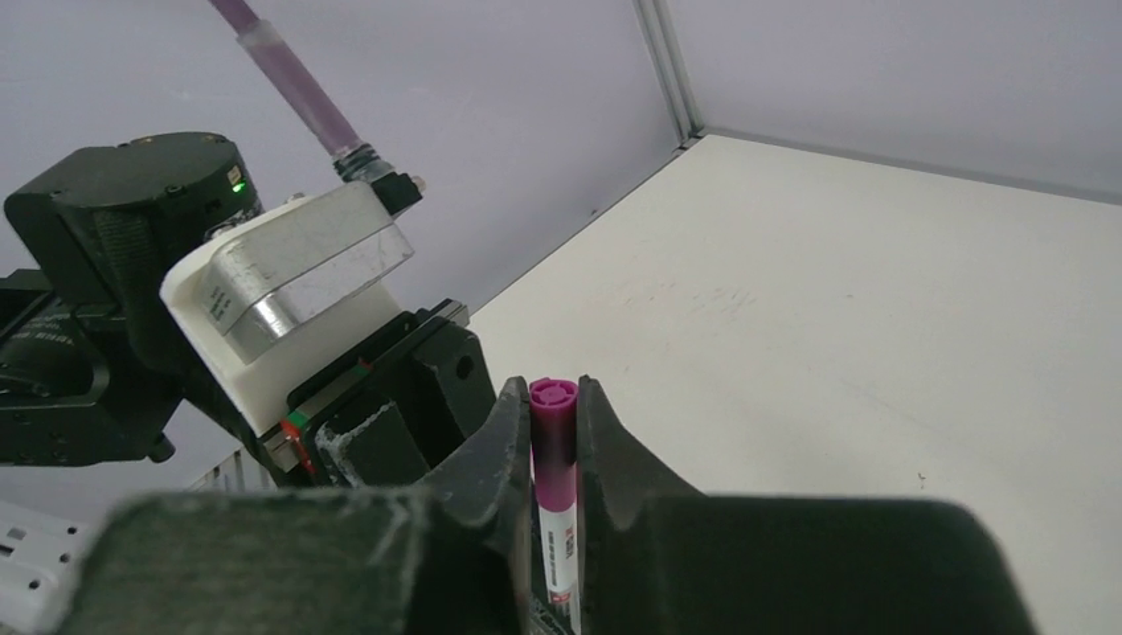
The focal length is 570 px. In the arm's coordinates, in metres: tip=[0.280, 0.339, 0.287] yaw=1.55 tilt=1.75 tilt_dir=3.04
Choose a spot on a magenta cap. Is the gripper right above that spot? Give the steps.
Magenta cap: pixel (551, 390)
Going straight down, the gripper lands: below the picture
Error right in the picture: about 0.004 m
Error up in the picture: about -0.014 m (as if seen from straight overhead; perspective puts the point's pixel above the landing spot)
Picture right, in the arm's axes = (cos(yaw), sin(yaw)) = (cos(1.55), sin(1.55)) = (0.021, 1.000)
Picture up, in the arm's axes = (-sin(yaw), cos(yaw)) = (-1.000, 0.021)
Move = error right * picture right + error up * picture up = 0.004 * (0.021, 1.000) + (-0.014) * (-1.000, 0.021) = (0.014, 0.004) m
Target = tip + move = (0.280, 0.339) + (0.014, 0.004) = (0.294, 0.343) m
Distance to move = sqrt(0.014^2 + 0.004^2) = 0.015 m
Lined up (within 0.02 m)? 0.015 < 0.02, so yes
